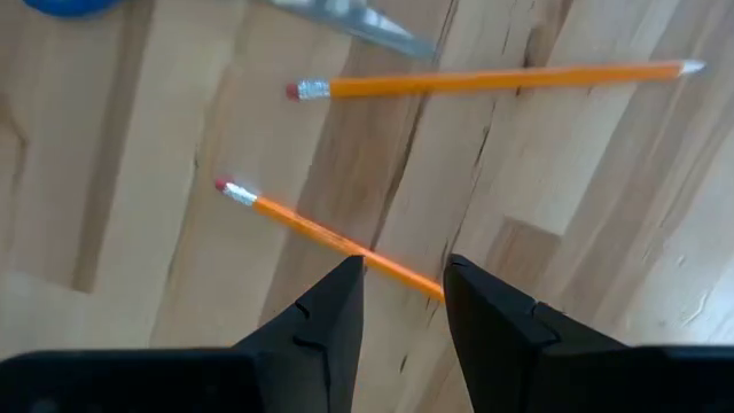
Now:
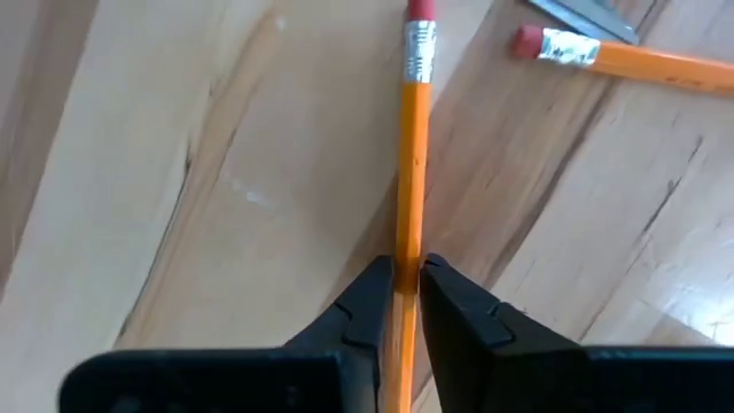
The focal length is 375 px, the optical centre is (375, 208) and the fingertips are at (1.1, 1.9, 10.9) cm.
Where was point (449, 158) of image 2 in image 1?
[341, 144]
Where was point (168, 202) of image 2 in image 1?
[187, 183]
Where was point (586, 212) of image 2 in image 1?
[436, 155]
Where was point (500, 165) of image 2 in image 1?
[375, 133]
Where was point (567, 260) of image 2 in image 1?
[432, 188]
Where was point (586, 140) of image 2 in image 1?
[425, 111]
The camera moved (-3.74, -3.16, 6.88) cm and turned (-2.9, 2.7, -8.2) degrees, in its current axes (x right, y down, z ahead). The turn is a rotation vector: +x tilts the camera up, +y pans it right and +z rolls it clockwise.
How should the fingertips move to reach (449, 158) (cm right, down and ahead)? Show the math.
In image 1: (341, 144)
Lens distortion: small
Corrected for the turn = (341, 144) rotated by (2.9, -2.7, 8.2) degrees = (334, 118)
Shift in x = 334 - 449 = -115 px
Pixels from centre = 334 - 375 = -41 px
Depth = (focal length * move right - pixels from centre * move ahead) / shift = (375 * (-3.74) - (-41) * 6.88) / (-115) = (-1402.5 - (-282.08)) / (-115) = -1120.42 / (-115) = 9.7 cm
Right of the camera = (x - centre x) * depth / focal length = (449 - 375) * 9.7 / 375 = 1.9 cm
Down from the camera = (y - centre y) * depth / focal length = (158 - 208) * 9.7 / 375 = -1.3 cm
Offset = (right, down, depth) - fingertips = (1.9, -1.3, 9.7) - (1.1, 1.9, 10.9) = (0.8, -3.2, -1.2) cm
If I closed now, would that point be between the fingertips? no
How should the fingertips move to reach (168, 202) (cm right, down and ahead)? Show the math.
In image 1: (187, 183)
Lens distortion: small
Corrected for the turn = (187, 183) rotated by (2.9, -2.7, 8.2) degrees = (170, 134)
Shift in y = 134 - 202 = -68 px
Pixels from centre = 134 - 208 = -74 px
Depth = (focal length * move down - pixels from centre * move ahead) / shift = (375 * (-3.16) - (-74) * 6.88) / (-68) = (-1185 - (-509.12)) / (-68) = -675.88 / (-68) = 9.9 cm
Right of the camera = (x - centre x) * depth / focal length = (168 - 375) * 9.9 / 375 = -5.5 cm
Down from the camera = (y - centre y) * depth / focal length = (202 - 208) * 9.9 / 375 = -0.2 cm
Offset = (right, down, depth) - fingertips = (-5.5, -0.2, 9.9) - (1.1, 1.9, 10.9) = (-6.6, -2.1, -1.0) cm
If I closed now, would that point be between the fingertips? no
